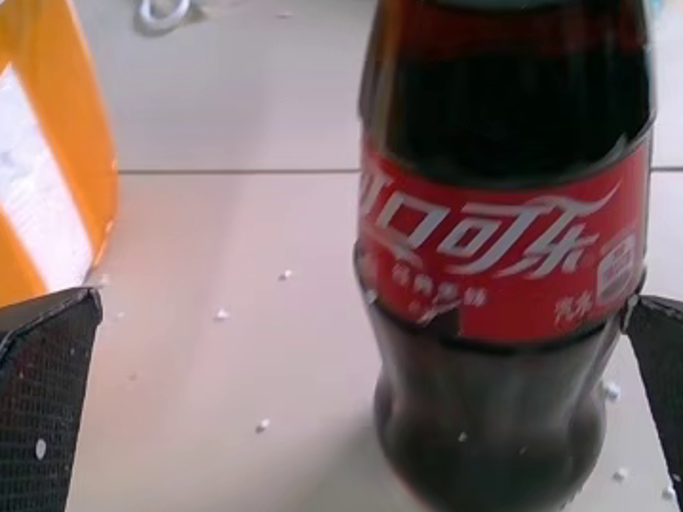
> Locate a lone bottle and estimate the distance from the camera (millimeters).
x=503, y=256, 130 mm
> For this image, is pixel x=432, y=42 less than 66 mm away from the camera?
no
> Please report the distance between the lens and pixel x=535, y=115. Give it in millimeters. Answer in a sentence.
Seen from the camera, pixel x=535, y=115 lies at a depth of 119 mm.
